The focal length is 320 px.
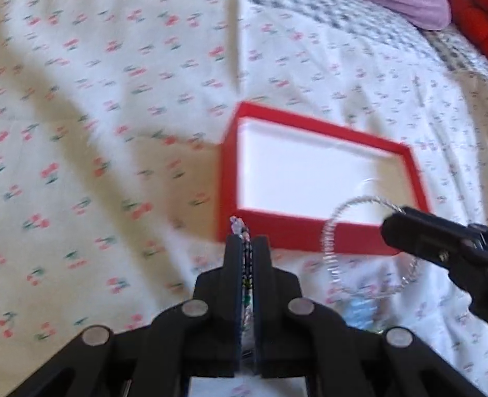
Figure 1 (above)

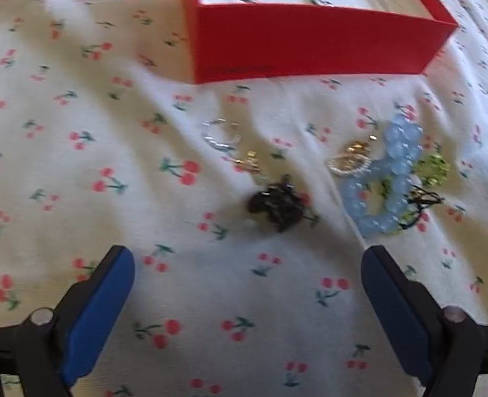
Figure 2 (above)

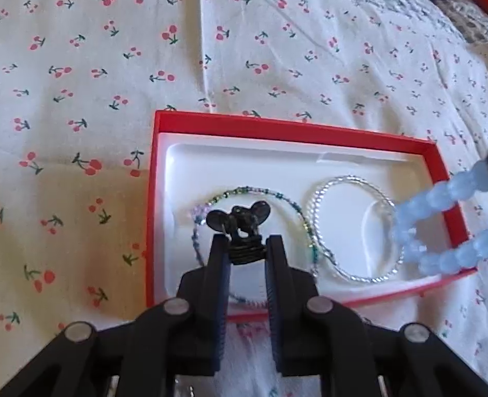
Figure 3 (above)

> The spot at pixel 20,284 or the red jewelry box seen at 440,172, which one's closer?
The spot at pixel 20,284.
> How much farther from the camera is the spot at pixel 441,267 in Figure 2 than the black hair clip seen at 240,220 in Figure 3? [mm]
21 millimeters.
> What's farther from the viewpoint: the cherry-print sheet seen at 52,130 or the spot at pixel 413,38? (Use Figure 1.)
The spot at pixel 413,38.
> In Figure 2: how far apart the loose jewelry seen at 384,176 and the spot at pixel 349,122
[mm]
37 millimeters.
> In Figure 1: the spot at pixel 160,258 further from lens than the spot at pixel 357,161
No.
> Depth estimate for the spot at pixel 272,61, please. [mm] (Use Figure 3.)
243 millimeters.
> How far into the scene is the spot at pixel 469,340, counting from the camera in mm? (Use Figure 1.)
247 millimeters.
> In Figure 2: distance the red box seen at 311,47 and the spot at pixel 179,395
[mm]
185 millimeters.
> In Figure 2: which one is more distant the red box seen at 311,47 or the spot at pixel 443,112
The spot at pixel 443,112.
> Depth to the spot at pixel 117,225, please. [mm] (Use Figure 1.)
205 millimeters.
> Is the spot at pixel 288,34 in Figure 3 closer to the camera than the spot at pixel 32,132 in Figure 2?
No.
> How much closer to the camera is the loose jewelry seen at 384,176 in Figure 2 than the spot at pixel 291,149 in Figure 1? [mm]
86 millimeters.
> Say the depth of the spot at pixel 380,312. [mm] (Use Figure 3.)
178 millimeters.
